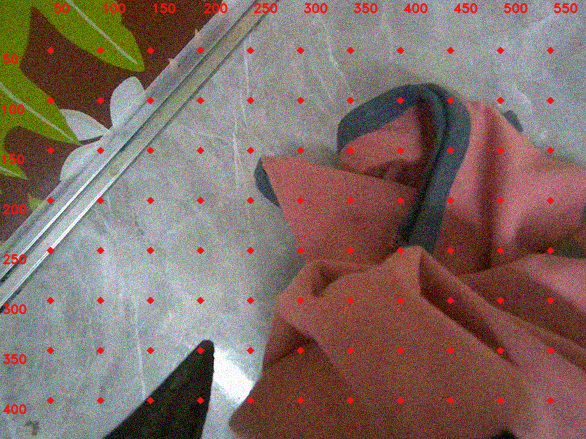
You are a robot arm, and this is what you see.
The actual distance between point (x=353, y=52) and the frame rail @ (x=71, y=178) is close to 10 inches.
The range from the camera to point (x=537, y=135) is 7 inches.
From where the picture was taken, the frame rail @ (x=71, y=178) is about 9 inches away.
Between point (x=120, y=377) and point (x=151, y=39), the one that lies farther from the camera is point (x=151, y=39).
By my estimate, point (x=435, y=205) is 5 inches from the camera.
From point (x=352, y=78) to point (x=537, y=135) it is 6 inches.
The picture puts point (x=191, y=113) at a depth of 7 inches.
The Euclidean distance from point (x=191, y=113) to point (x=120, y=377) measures 7 inches.
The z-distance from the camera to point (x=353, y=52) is 7 inches.
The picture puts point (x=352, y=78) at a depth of 7 inches.
